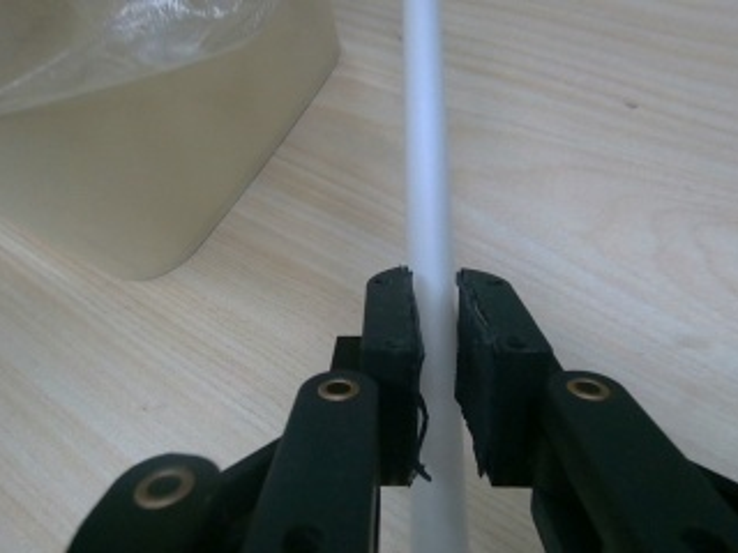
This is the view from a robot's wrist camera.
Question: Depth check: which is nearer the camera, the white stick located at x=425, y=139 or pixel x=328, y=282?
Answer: white stick located at x=425, y=139

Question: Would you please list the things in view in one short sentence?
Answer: I can see a white stick, a tan container with clear plastic film, a pale wood-grain surface and black gripper jaws.

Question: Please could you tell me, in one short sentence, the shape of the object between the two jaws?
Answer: It is long, thin and straight, like a rod.

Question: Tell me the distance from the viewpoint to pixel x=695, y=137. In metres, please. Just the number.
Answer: 0.167

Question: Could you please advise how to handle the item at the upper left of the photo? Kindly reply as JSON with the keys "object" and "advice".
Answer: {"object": "tan container with clear plastic film", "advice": "Hold it gently by its sides, keep it level, and avoid snagging or tearing the plastic film."}

